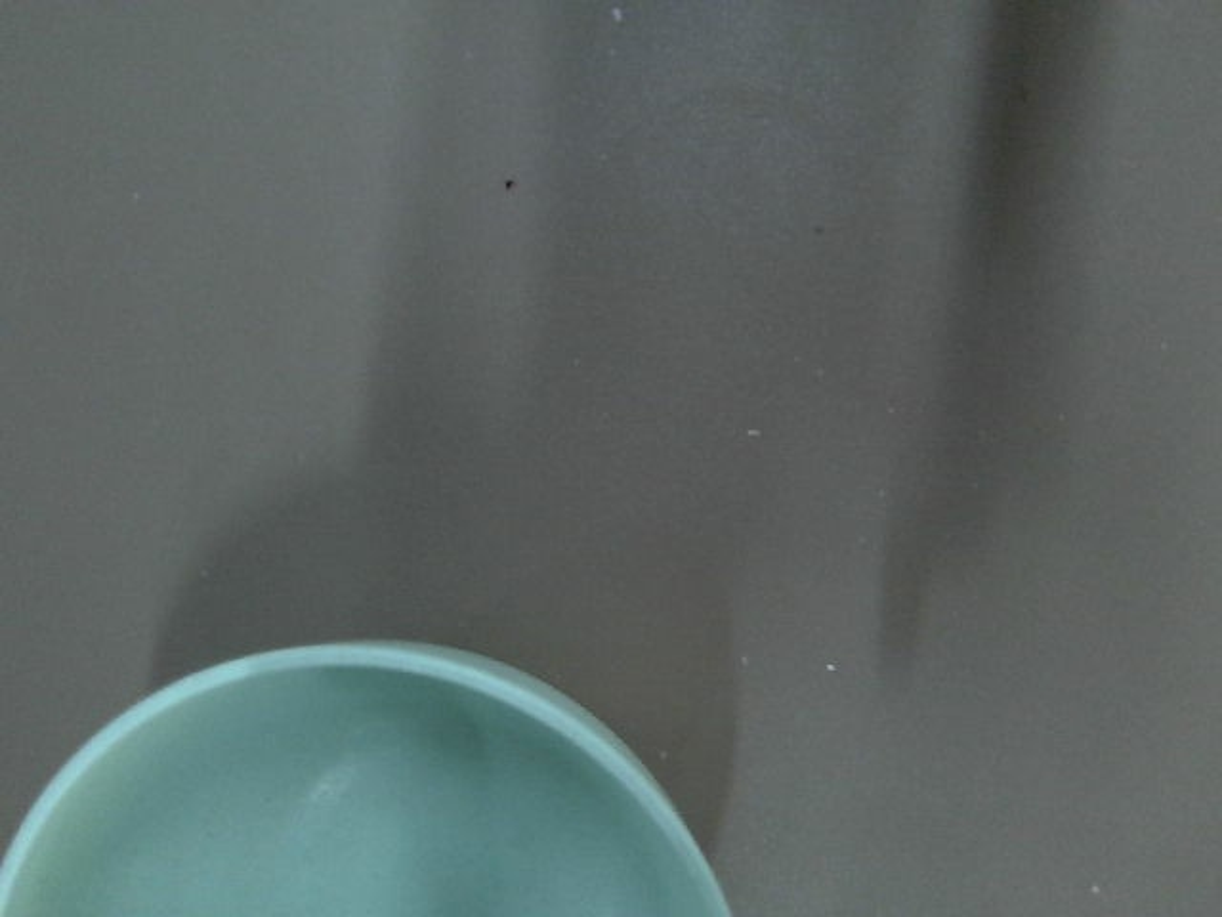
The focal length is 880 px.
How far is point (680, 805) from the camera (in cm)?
20.1
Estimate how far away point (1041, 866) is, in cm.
19.6
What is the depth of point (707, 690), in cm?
19.9
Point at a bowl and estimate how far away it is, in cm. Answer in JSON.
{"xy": [340, 778], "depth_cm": 20.0}
